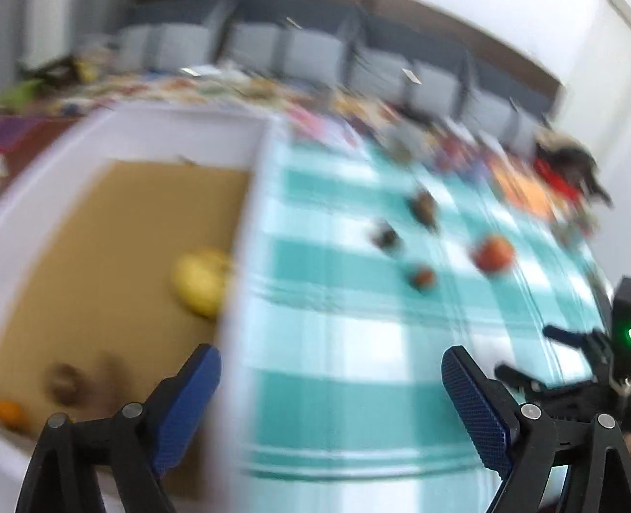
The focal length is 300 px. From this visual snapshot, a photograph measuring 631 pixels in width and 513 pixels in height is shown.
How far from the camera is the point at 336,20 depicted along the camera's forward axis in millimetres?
1040

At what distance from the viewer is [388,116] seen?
43.33 inches

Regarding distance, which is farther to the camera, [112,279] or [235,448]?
[112,279]

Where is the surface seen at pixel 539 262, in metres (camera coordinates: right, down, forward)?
(0.456, 0.009, 0.490)

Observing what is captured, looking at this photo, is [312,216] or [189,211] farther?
[312,216]

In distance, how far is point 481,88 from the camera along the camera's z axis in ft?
3.870

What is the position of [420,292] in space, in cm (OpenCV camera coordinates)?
(13.3, 4.6, 36.5)

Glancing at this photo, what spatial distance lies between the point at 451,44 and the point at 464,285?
53.75 inches

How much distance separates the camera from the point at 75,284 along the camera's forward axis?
0.845 feet

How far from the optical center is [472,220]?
0.528 metres

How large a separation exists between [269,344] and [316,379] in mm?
57

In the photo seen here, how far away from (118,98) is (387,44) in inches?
45.16

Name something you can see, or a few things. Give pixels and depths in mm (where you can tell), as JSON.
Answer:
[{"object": "white box", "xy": [255, 196]}, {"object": "yellow fruit", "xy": [201, 281], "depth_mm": 252}, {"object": "checked cloth", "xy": [334, 400], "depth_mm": 251}]

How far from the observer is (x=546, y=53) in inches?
43.94

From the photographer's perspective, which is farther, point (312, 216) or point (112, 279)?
point (312, 216)

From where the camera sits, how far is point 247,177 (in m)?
0.451

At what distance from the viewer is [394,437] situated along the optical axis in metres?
0.232

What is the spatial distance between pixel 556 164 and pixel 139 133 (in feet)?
5.720
